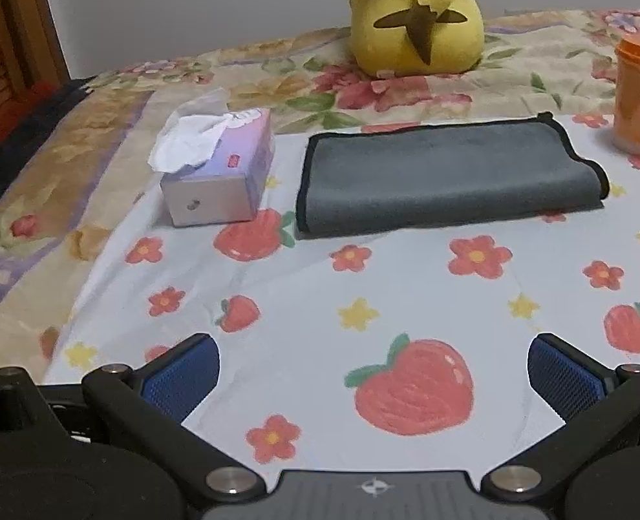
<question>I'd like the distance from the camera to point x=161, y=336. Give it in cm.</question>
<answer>37.5 cm, roughly.</answer>
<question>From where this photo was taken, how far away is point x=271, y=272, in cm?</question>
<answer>Approximately 41.6 cm.</answer>
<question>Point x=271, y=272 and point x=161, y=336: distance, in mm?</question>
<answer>Close to 110 mm.</answer>
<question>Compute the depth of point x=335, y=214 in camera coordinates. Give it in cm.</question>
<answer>Somewhere near 43.4 cm.</answer>
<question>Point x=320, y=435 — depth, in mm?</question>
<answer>Roughly 290 mm from the viewpoint.</answer>
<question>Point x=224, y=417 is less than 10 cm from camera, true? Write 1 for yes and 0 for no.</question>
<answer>0</answer>
